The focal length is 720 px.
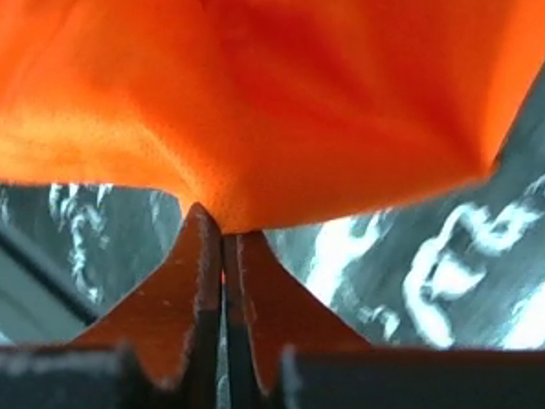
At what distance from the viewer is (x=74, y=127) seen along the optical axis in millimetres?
164

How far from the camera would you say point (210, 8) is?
0.238 metres

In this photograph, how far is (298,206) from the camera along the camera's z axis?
15.7 centimetres

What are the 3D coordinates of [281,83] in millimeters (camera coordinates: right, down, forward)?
(3, -37, 218)

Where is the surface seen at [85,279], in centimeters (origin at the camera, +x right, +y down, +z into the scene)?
(-12.3, 4.9, 47.1)

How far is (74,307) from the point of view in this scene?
19.95 inches

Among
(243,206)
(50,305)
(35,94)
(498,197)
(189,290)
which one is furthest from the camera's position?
(50,305)

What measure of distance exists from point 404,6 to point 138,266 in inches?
10.01

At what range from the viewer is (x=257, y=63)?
8.84 inches

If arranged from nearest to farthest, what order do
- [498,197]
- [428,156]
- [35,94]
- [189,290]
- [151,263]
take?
[189,290] < [35,94] < [428,156] < [498,197] < [151,263]

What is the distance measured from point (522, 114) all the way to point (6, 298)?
18.63 inches

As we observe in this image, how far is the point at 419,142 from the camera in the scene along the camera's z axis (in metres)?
0.211

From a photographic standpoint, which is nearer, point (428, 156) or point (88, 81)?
point (88, 81)

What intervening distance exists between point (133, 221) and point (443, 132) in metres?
0.218

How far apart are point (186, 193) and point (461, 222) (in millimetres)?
133

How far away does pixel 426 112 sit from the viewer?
0.215 meters

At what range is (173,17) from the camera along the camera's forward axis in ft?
0.580

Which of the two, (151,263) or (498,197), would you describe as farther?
(151,263)

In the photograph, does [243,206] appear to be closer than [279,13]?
Yes

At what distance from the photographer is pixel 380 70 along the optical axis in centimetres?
21.5

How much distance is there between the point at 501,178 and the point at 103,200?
0.238 metres

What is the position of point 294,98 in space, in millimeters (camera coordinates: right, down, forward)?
(6, -32, 213)
